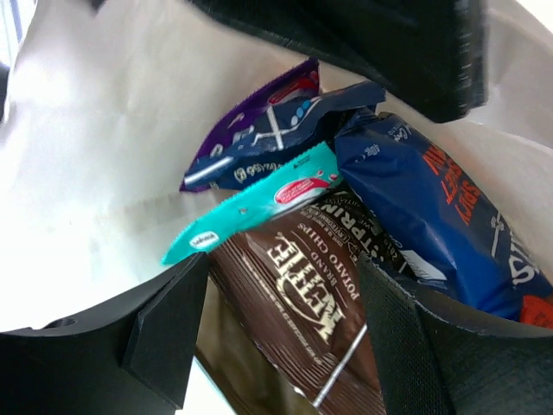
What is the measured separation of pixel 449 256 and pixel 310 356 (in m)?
0.081

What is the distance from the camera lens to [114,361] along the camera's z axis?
6.9 centimetres

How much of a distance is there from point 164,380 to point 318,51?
0.316 ft

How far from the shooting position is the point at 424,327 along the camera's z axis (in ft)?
0.256

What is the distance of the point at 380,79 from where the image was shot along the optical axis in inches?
3.11

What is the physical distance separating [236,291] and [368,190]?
8.1 cm

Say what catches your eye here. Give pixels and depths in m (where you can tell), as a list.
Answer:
- teal packet [259, 203]
- dark blue packet [432, 207]: 0.166 m
- brown chips packet [302, 285]: 0.154 m
- purple-and-white packet [259, 121]

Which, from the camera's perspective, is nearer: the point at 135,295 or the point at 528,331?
the point at 528,331

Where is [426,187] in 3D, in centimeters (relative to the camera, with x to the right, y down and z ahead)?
(7.2, -1.3, 17.1)

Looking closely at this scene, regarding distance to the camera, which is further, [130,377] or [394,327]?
[394,327]

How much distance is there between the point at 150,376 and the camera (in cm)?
8.7

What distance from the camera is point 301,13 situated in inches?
2.84

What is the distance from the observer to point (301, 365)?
14.4cm

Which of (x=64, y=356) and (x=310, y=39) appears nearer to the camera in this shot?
(x=64, y=356)

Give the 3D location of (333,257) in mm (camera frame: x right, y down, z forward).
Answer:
(24, 21, 164)

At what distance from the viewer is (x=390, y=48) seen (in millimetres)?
69

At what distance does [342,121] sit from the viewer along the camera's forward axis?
0.616 feet

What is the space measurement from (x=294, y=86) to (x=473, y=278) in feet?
0.490
